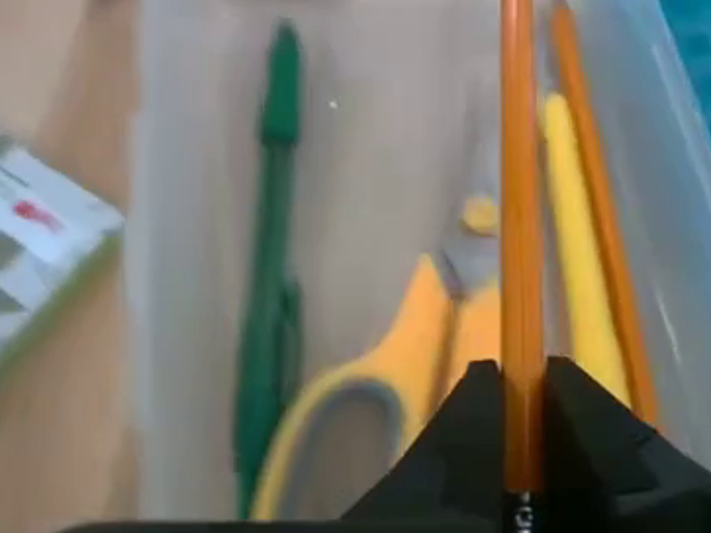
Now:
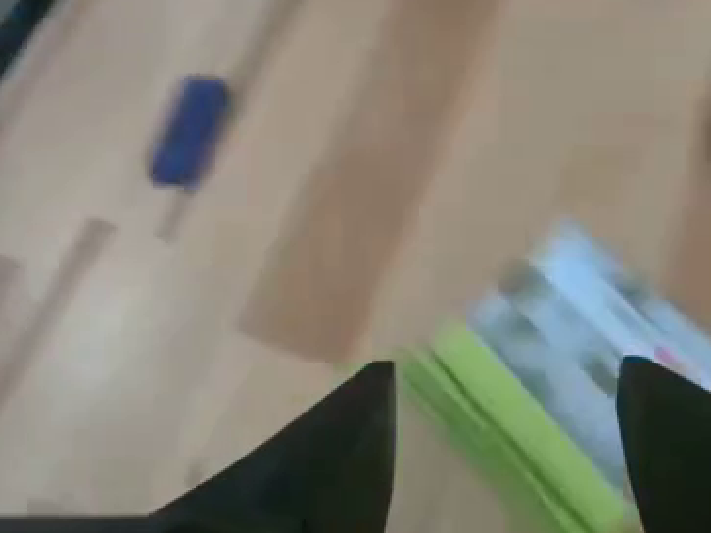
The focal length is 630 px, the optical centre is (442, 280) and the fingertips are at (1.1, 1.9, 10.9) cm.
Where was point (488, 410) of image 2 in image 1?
out of view
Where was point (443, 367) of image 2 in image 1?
out of view
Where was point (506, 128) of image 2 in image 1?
out of view
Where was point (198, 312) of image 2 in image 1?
out of view
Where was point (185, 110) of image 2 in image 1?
out of view
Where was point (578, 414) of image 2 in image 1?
out of view
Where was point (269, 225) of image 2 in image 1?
out of view
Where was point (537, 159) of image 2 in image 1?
out of view
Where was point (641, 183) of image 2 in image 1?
[21, 40]
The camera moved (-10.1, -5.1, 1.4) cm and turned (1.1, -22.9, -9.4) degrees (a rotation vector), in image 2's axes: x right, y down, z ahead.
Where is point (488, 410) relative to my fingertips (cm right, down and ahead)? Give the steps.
Same point in image 1: out of view, so can't triangulate
Depth by eye: about 18.6 cm
Right of the camera = (x - centre x) * depth / focal length = (488 - 442) * 18.6 / 630 = 1.4 cm
Down from the camera = (y - centre y) * depth / focal length = (410 - 280) * 18.6 / 630 = 3.8 cm
From the fingertips = (right, down, depth) - fingertips = (1.4, 3.8, 18.6) - (1.1, 1.9, 10.9) = (0.3, 1.9, 7.7) cm
Is that point where the fingertips would close? no
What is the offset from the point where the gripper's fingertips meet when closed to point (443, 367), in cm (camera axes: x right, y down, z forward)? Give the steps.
Same point in image 1: out of view, so can't triangulate
Depth by eye: about 20.3 cm
Right of the camera = (x - centre x) * depth / focal length = (443 - 442) * 20.3 / 630 = 0.0 cm
Down from the camera = (y - centre y) * depth / focal length = (367 - 280) * 20.3 / 630 = 2.8 cm
From the fingertips = (right, down, depth) - fingertips = (0.0, 2.8, 20.3) - (1.1, 1.9, 10.9) = (-1.1, 0.9, 9.4) cm
Is that point where the fingertips would close? no
